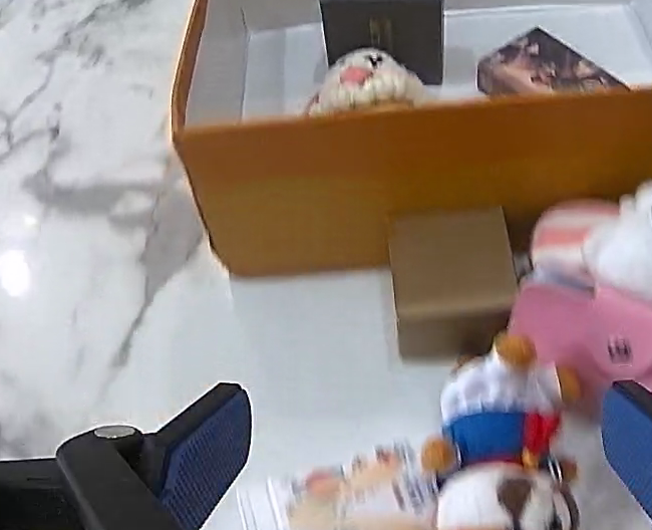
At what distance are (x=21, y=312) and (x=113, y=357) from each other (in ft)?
0.240

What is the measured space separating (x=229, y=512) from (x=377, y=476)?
0.075 metres

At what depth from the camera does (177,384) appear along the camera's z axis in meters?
0.383

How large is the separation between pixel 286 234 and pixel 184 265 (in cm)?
8.0

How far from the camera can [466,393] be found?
0.311m

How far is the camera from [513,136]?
1.053 ft

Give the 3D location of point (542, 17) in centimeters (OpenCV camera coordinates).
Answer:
(15.4, -17.9, 50.6)

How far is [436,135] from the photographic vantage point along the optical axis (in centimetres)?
32.0

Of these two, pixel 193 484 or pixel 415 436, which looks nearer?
pixel 193 484

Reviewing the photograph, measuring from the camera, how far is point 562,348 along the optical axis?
0.317 m

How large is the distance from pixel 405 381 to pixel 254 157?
13.2 centimetres

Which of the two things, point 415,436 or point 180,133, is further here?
point 415,436

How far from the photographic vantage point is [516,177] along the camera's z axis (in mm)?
344

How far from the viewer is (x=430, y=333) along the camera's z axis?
1.137 ft

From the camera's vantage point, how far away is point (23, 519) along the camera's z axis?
9.4 centimetres

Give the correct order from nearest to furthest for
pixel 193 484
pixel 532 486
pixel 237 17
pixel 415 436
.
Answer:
pixel 193 484
pixel 532 486
pixel 415 436
pixel 237 17

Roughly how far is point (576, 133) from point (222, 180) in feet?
0.534

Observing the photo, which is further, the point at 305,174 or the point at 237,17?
the point at 237,17

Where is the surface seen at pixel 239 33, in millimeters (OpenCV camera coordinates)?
(-61, -155, 491)

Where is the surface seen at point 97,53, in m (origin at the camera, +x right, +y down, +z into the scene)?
(-0.180, -0.159, 0.547)

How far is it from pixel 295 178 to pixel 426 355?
0.355 feet

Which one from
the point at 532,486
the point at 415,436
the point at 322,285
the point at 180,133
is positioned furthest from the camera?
the point at 322,285

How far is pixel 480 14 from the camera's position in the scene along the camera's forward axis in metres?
0.511
